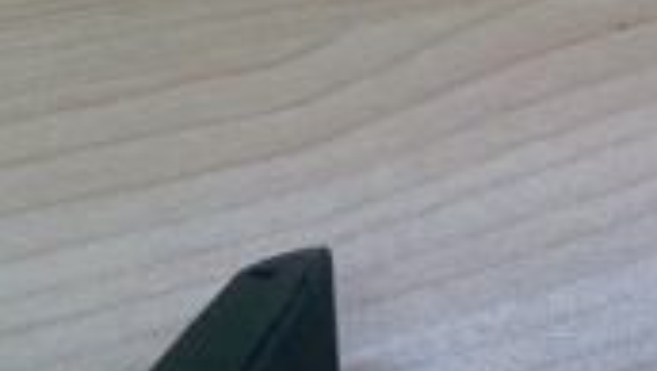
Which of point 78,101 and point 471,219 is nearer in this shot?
point 471,219

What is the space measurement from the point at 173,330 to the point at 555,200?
5.8 cm

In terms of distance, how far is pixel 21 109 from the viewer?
5.78 inches

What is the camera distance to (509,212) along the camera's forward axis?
0.402 feet

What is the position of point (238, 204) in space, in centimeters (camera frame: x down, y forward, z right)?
(0.3, 13.0, -1.3)

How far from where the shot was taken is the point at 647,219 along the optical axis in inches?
4.65

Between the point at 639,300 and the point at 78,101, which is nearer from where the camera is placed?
the point at 639,300

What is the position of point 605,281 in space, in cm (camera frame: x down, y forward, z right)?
(1.4, 11.4, 4.0)

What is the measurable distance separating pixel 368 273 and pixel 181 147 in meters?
0.04

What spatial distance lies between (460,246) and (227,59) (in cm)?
5.3

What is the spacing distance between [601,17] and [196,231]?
0.08 metres

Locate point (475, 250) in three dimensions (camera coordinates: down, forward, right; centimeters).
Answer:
(0.9, 12.0, 2.2)

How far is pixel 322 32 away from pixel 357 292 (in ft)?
0.17

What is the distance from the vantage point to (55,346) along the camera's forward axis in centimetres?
12.1

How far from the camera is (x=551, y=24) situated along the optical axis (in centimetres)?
14.2

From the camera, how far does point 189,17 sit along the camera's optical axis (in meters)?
0.15

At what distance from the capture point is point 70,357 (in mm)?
120

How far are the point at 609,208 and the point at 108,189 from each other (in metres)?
0.08

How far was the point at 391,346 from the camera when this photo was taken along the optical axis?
0.11 m

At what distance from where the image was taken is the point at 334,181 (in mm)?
130
